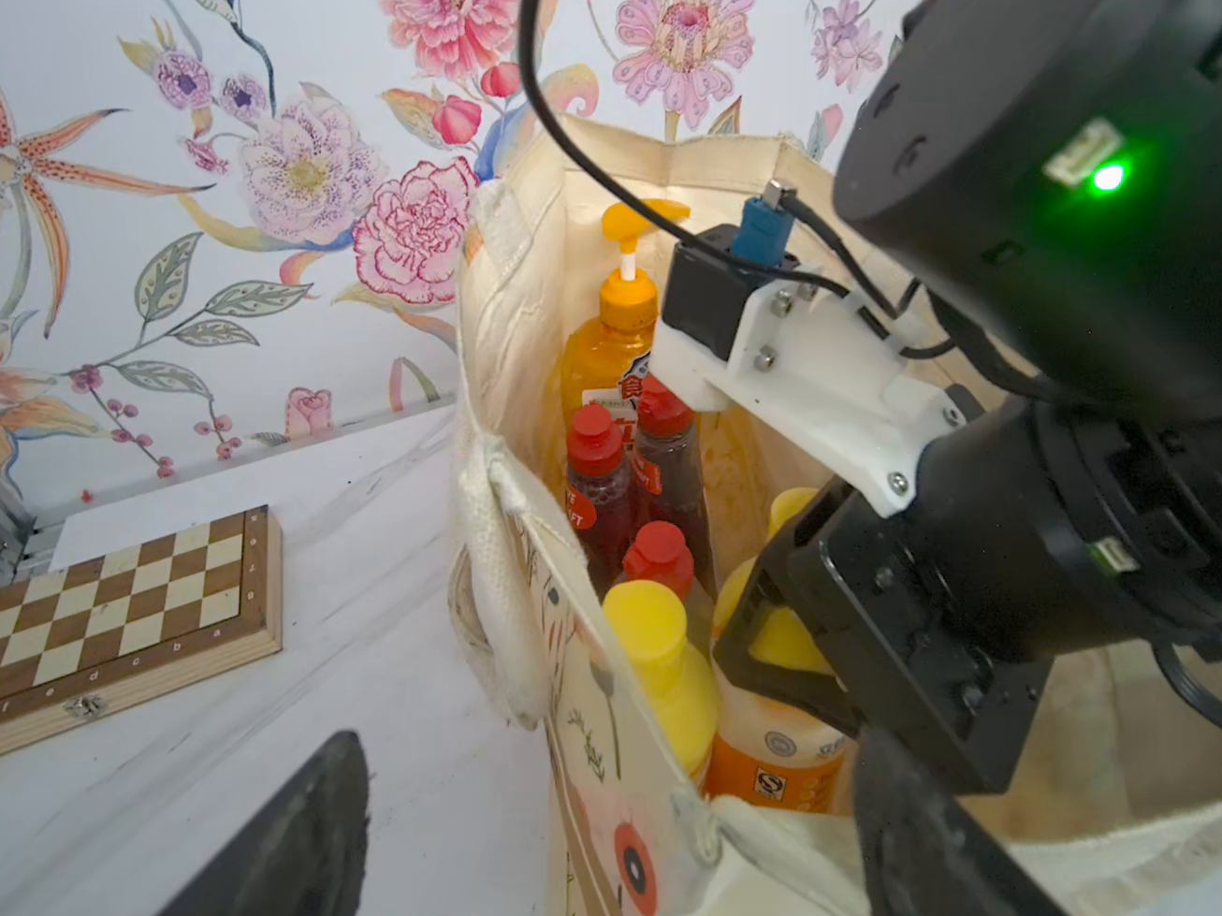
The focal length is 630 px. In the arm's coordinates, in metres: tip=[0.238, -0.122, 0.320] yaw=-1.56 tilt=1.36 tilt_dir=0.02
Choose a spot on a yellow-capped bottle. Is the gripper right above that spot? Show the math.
Yellow-capped bottle: pixel (643, 605)
Going straight down, the gripper lands: below the picture
Offset right in the picture ≈ 0.007 m
Offset up in the picture ≈ 0.089 m
Picture right, in the arm's axes = (cos(yaw), sin(yaw)) = (cos(-1.56), sin(-1.56)) = (0.011, -1.000)
Picture up, in the arm's axes = (-sin(yaw), cos(yaw)) = (1.000, 0.011)
Move = offset right × picture right + offset up × picture up = 0.007 × (0.011, -1.000) + 0.089 × (1.000, 0.011) = (0.089, -0.006) m
Goal = tip + move = (0.238, -0.122) + (0.089, -0.006) = (0.327, -0.128) m
Distance to move = √(0.089² + (-0.006)²) = 0.089 m
Lined up (within 0.02 m)? 0.089 ≥ 0.02, so no
